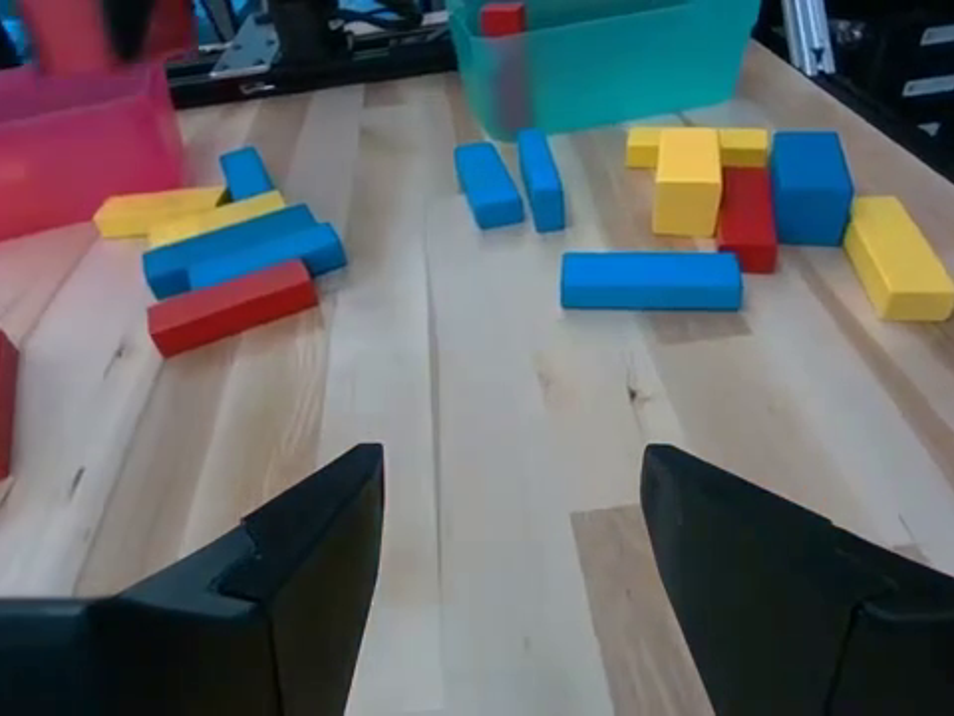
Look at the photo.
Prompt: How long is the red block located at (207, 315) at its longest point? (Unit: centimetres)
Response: 7 centimetres

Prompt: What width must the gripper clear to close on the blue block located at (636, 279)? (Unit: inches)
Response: 1 inch

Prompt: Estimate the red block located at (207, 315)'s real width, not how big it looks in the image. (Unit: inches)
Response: 1 inch

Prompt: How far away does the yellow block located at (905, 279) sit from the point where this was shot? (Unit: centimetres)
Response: 25 centimetres

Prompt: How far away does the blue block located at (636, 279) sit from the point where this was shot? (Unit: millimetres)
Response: 275 millimetres

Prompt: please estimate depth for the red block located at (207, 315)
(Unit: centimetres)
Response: 29 centimetres

